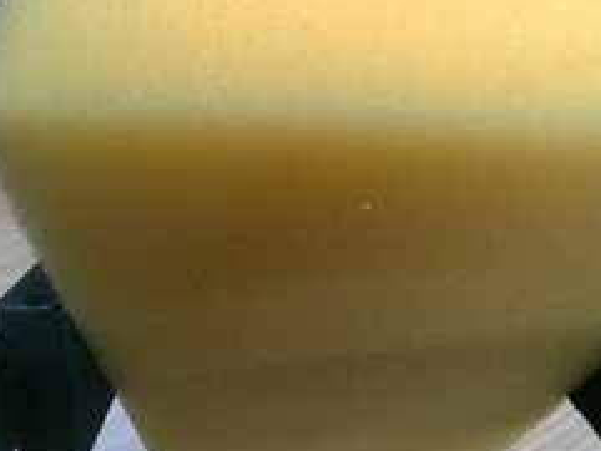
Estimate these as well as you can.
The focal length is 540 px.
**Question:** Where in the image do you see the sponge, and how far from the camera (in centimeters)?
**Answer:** [385, 210], 4 centimeters

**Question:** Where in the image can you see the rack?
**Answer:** I can't answer that: there isn't a rack in the photo.

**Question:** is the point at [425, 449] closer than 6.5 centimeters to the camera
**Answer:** no

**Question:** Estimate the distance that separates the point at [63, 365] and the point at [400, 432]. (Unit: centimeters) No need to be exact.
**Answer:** Looks like 5 centimeters.

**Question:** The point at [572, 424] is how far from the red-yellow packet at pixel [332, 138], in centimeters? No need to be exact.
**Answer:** I don't see any red-yellow packet in this image.

